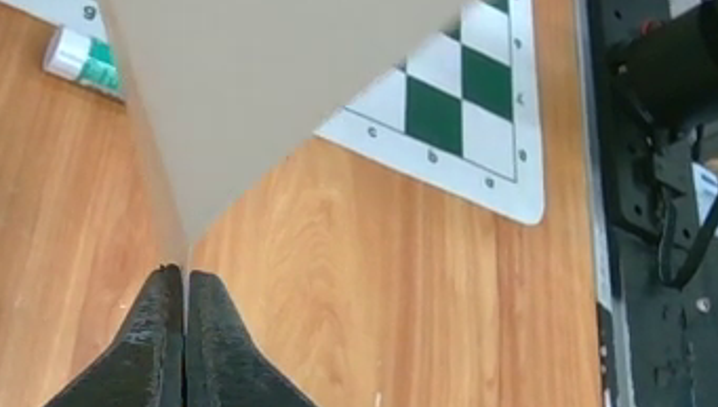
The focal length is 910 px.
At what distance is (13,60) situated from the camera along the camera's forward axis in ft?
1.114

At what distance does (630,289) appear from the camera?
1.734 ft

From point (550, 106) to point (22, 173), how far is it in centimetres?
32.3

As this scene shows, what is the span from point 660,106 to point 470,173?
152 mm

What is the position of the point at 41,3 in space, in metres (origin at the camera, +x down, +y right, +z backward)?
(-0.082, -0.130, -0.355)

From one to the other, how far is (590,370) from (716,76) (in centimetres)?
18.1

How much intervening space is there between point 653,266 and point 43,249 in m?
0.359

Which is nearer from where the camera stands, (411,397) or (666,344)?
(411,397)

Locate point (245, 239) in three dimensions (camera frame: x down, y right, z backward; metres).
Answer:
(0.015, -0.048, -0.379)

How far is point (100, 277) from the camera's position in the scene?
331 millimetres

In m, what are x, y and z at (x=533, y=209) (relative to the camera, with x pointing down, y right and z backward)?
(0.003, 0.088, -0.500)

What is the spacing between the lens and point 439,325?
1.411 feet

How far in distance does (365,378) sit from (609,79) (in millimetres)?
280

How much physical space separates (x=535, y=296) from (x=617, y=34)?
0.208 meters

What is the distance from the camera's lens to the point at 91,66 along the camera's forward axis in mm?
342

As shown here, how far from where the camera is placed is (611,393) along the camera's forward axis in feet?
1.596

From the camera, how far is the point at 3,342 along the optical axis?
0.982ft

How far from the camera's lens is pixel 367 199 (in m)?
0.430

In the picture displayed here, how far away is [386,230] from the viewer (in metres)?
0.431
